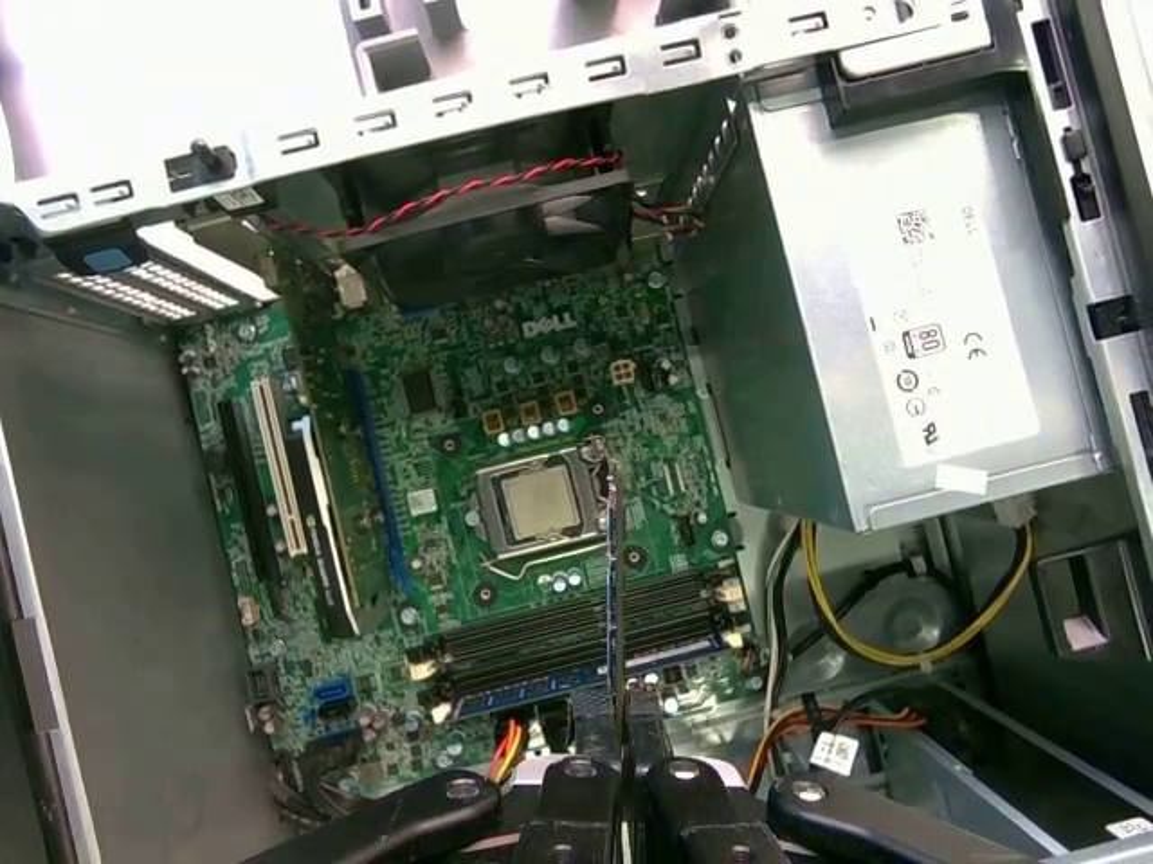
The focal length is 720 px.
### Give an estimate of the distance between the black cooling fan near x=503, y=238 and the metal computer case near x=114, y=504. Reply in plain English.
About 18.9 cm, straight-line.

